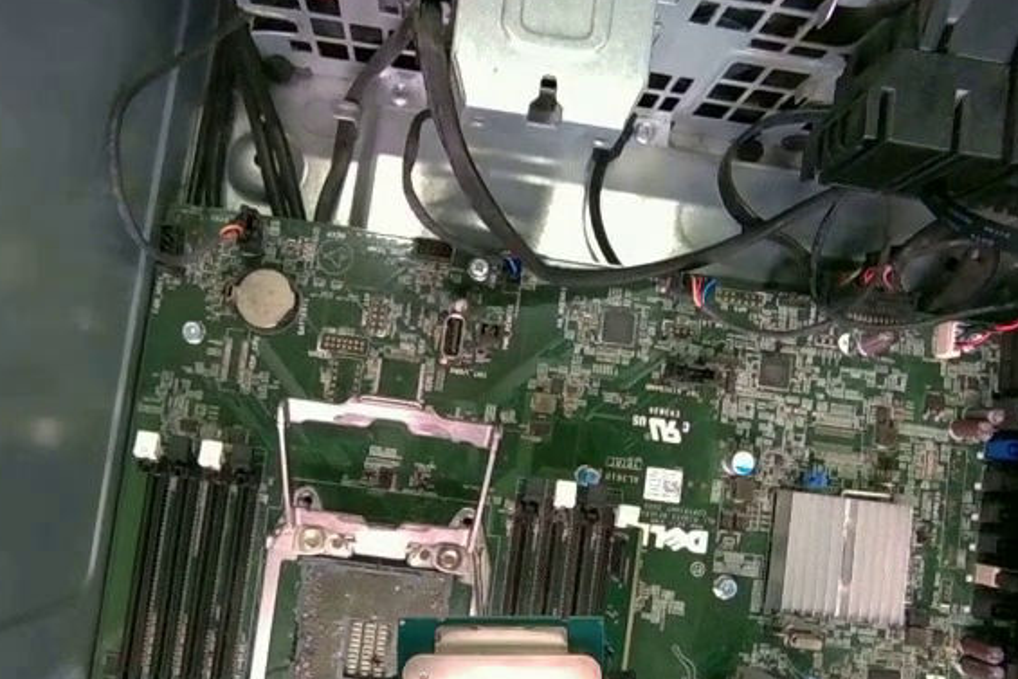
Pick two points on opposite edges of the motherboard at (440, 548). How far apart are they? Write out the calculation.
Physical span: about 30.2 cm
Endpoints: (118, 507), (974, 617)
Span in pixels = sqrt((974 - 118)^2 + (617 - 507)^2) = 863 px
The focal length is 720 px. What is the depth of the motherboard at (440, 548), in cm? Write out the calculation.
Depth = focal length * physical span / span in pixels = 720 * 30.2 / 863 = 25.2 cm
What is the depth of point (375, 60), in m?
0.249
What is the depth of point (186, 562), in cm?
23.9
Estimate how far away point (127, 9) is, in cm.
20.5
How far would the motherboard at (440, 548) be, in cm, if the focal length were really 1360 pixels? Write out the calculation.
Depth = focal length * physical span / span in pixels = 1360 * 30.2 / 863 = 47.6 cm
